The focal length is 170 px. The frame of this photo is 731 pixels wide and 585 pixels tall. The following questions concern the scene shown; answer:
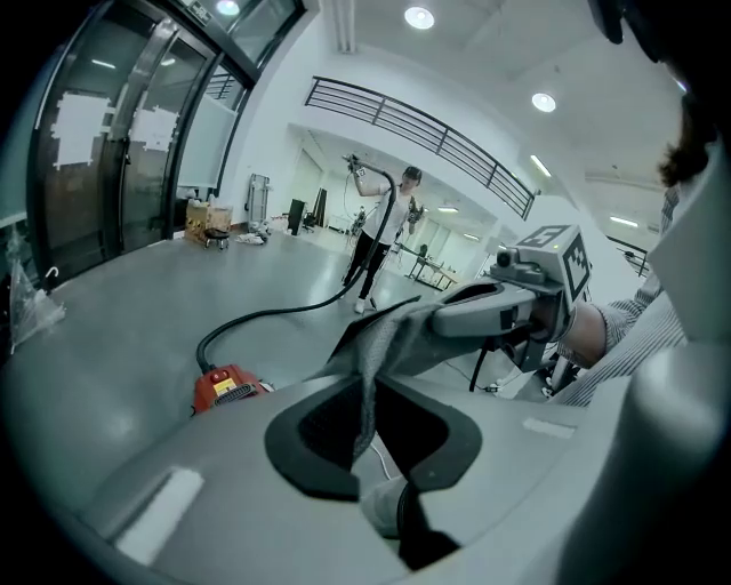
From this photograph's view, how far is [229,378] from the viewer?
1.320 ft

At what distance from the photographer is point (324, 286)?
7.148 feet

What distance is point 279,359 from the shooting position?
1.006 meters

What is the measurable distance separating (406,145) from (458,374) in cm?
442.1

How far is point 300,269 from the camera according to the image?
2.378 meters

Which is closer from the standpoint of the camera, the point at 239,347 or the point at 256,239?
the point at 239,347

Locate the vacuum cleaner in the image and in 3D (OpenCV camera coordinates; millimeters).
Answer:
(229, 389), at (-381, 277, 370)

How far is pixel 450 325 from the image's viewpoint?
13.7 cm

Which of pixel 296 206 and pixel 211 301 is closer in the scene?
pixel 211 301

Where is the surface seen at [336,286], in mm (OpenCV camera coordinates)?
(-387, -58, 2309)

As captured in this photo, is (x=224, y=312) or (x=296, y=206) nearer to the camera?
(x=224, y=312)

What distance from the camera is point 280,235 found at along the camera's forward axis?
3.524m

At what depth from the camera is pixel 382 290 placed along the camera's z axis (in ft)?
9.272

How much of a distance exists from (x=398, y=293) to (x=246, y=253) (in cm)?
251.0

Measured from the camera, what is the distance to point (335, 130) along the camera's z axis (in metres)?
2.934

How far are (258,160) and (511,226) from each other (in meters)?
6.568

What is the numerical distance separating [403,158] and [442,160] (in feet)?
3.169

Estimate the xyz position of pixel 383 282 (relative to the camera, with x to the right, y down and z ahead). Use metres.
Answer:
(0.342, -0.145, 3.216)
